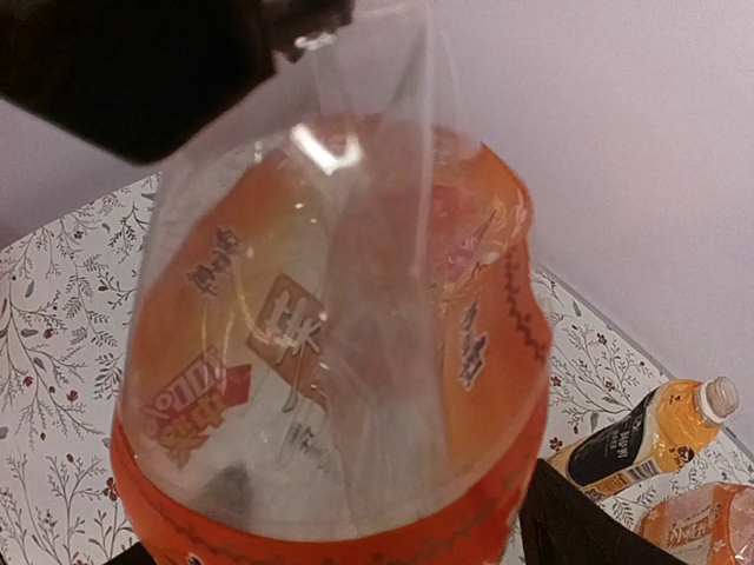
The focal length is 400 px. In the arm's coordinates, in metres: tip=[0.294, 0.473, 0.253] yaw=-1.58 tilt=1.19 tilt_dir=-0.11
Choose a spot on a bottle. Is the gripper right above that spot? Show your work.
Bottle: at (679, 418)
Where the gripper would land: (315, 546)
Gap right in the picture ≈ 0.218 m
Gap up in the picture ≈ 0.042 m
Picture right, in the arm's axes = (cos(yaw), sin(yaw)) = (cos(-1.58), sin(-1.58)) = (-0.009, -1.000)
Picture up, in the arm's axes = (-sin(yaw), cos(yaw)) = (1.000, -0.009)
Move = gap right · picture right + gap up · picture up = 0.218 · (-0.009, -1.000) + 0.042 · (1.000, -0.009) = (0.040, -0.218) m
Target = tip + move = (0.294, 0.473) + (0.040, -0.218) = (0.334, 0.255) m
Distance to move = √(0.040² + (-0.218)²) = 0.222 m
Lined up (within 0.02 m)? 0.222 ≥ 0.02, so no
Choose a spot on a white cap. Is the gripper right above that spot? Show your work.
White cap: at (715, 400)
Where the gripper would land: (315, 546)
Gap right in the picture ≈ 0.233 m
Gap up in the picture ≈ 0.042 m
Picture right, in the arm's axes = (cos(yaw), sin(yaw)) = (cos(-1.58), sin(-1.58)) = (-0.009, -1.000)
Picture up, in the arm's axes = (-sin(yaw), cos(yaw)) = (1.000, -0.009)
Move = gap right · picture right + gap up · picture up = 0.233 · (-0.009, -1.000) + 0.042 · (1.000, -0.009) = (0.040, -0.233) m
Target = tip + move = (0.294, 0.473) + (0.040, -0.233) = (0.334, 0.240) m
Distance to move = √(0.040² + (-0.233)²) = 0.236 m
Lined up (within 0.02 m)? 0.236 ≥ 0.02, so no
